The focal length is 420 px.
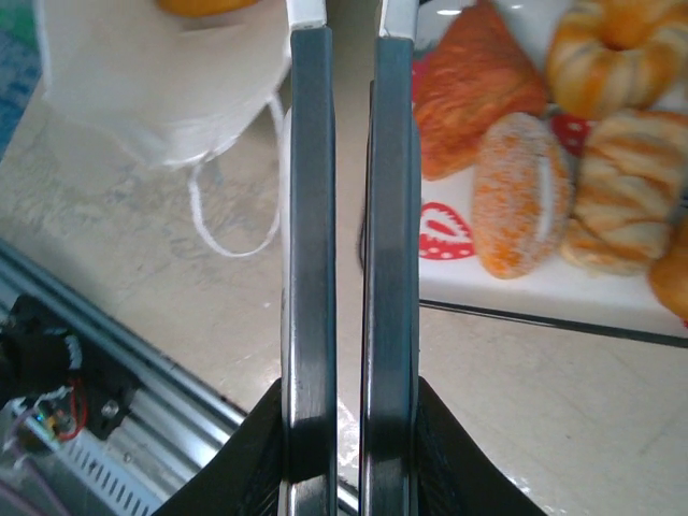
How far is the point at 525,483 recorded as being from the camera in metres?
0.294

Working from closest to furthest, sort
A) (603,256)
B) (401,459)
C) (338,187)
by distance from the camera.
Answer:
(401,459)
(603,256)
(338,187)

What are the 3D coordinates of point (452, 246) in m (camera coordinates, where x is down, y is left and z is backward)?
(-0.007, -0.085, -0.332)

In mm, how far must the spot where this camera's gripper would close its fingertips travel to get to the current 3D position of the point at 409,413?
23

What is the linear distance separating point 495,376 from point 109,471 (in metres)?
0.377

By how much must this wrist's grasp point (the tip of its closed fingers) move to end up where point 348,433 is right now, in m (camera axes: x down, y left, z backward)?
(-0.002, 0.001, 0.024)

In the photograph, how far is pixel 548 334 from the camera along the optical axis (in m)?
0.303

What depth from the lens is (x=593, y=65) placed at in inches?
10.91

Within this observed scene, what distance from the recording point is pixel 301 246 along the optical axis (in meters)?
0.078

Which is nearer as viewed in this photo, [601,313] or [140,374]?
[601,313]

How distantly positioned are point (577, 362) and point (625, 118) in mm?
168

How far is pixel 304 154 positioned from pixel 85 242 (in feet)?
1.581

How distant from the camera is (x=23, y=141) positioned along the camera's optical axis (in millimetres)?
532

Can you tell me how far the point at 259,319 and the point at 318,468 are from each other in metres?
0.330

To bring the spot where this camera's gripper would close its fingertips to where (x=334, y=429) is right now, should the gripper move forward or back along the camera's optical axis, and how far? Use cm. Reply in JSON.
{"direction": "back", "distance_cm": 2.0}

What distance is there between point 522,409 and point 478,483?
279 millimetres

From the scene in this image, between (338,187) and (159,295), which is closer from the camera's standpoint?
(338,187)

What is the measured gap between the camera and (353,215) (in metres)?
0.365

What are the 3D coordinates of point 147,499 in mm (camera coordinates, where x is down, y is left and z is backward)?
(229, 184, -391)

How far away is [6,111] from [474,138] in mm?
638

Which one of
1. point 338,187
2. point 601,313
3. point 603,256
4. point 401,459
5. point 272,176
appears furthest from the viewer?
point 272,176

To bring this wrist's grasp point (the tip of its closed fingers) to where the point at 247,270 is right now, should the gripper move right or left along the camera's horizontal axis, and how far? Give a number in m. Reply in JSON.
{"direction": "left", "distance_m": 0.091}

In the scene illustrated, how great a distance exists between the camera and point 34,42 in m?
0.575

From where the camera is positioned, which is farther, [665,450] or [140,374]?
[140,374]

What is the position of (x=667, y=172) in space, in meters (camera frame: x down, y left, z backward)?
(-0.051, -0.197, -0.255)

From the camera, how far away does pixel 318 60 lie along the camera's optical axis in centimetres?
8.1

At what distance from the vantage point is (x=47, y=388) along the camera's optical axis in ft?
1.332
